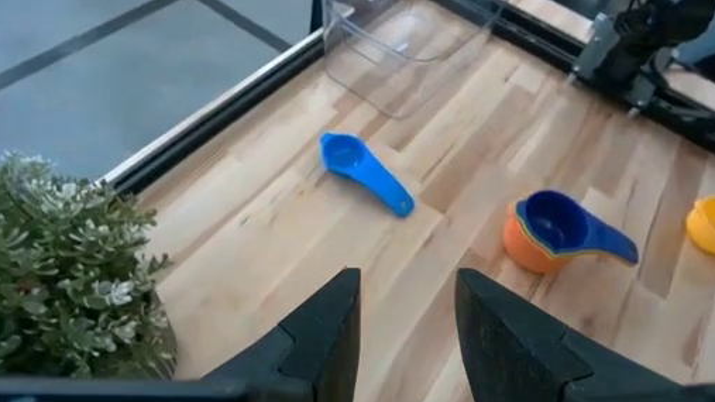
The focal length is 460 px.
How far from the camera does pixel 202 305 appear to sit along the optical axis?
43.8cm

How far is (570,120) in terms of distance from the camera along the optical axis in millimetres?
667

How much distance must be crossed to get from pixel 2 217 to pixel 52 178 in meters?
0.046

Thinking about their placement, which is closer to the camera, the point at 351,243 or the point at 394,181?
the point at 351,243

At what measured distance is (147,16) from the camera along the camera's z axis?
1.951 m

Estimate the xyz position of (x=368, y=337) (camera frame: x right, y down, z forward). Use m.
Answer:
(0.011, 0.133, 0.442)

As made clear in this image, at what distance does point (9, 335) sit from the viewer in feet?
0.735

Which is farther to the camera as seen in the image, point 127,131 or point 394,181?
point 127,131

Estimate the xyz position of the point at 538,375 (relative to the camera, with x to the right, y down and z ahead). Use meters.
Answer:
(0.026, 0.025, 0.064)

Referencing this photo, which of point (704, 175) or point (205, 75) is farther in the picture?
point (205, 75)

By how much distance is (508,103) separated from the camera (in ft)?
2.190

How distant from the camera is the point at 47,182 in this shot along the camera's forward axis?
0.846 ft

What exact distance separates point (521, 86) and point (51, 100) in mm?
1643

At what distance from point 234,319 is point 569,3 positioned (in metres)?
2.456

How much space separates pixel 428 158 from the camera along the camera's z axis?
58.3 cm

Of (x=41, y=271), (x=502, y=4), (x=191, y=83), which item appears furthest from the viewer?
(x=191, y=83)

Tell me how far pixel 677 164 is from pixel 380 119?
1.449ft

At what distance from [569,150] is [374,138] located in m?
0.278

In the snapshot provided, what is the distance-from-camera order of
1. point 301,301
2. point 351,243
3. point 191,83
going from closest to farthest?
1. point 301,301
2. point 351,243
3. point 191,83

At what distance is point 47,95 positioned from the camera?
5.431 ft

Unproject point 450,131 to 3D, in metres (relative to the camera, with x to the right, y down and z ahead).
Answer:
(0.126, -0.093, 0.617)

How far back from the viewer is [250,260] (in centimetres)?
47.2

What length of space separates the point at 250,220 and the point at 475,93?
38.1cm
